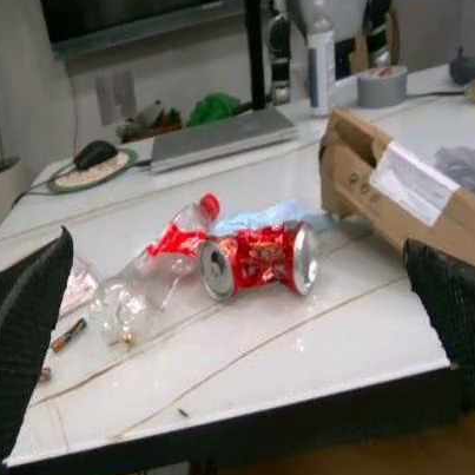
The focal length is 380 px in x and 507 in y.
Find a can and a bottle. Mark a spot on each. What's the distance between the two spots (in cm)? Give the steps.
Can: at (249, 258), depth ≈ 42.3 cm
Bottle: at (131, 297), depth ≈ 38.6 cm
Offset across the image ≈ 12.8 cm
Depth offset = 42.3 - 38.6 = 3.7 cm
Total distance = sqrt(offset across the image^2 + depth offset^2) = sqrt(12.8^2 + 3.7^2) = 13.3 cm
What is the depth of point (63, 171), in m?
0.944
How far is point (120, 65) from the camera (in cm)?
253.8
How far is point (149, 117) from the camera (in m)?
2.350
